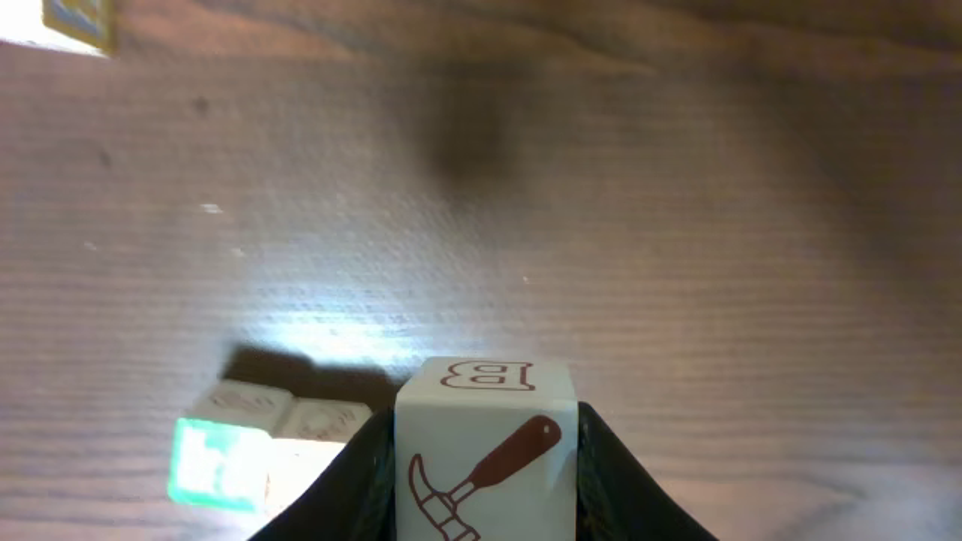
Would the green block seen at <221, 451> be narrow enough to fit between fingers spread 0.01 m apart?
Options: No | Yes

No

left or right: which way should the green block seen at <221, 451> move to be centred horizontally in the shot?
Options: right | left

right

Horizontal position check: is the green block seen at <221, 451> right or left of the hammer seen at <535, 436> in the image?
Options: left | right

left

